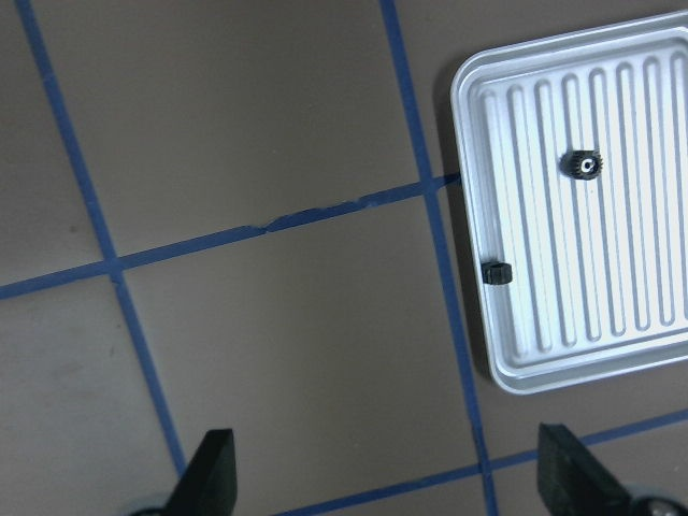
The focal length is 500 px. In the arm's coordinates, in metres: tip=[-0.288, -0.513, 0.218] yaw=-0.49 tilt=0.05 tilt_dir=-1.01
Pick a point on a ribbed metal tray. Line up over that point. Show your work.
Ribbed metal tray: pixel (593, 303)
Spot straight below the gripper: (349, 293)
Offset right in the picture: about 0.194 m
Offset up in the picture: about -0.015 m
Picture right, in the arm's axes = (cos(yaw), sin(yaw)) = (cos(-0.49), sin(-0.49)) = (0.882, -0.471)
Picture up, in the arm's axes = (-sin(yaw), cos(yaw)) = (0.471, 0.882)
Move = offset right * picture right + offset up * picture up = 0.194 * (0.882, -0.471) + (-0.015) * (0.471, 0.882) = (0.164, -0.105) m
Target = tip + move = (-0.288, -0.513) + (0.164, -0.105) = (-0.124, -0.618) m
Distance to move = sqrt(0.164^2 + (-0.105)^2) = 0.195 m
Lined up before the move (within 0.02 m)? 0.195 >= 0.02, so no
